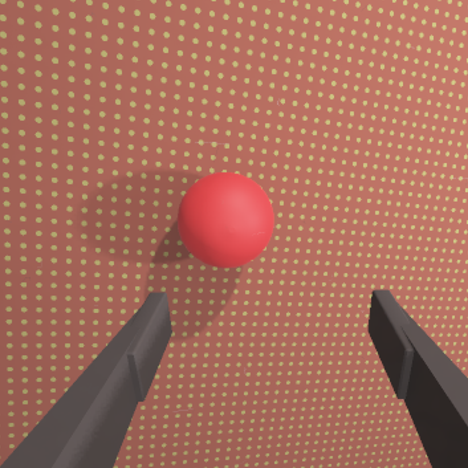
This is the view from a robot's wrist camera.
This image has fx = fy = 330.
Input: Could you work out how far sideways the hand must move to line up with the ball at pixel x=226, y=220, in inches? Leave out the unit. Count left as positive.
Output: 1.0
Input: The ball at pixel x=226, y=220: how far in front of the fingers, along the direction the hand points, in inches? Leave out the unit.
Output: 3.3
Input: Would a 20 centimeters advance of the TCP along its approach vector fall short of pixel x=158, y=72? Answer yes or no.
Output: no
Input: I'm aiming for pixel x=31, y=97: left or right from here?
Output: left
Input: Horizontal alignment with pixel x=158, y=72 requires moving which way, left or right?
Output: left
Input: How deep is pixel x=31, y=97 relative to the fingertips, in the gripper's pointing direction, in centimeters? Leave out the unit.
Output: 13.3
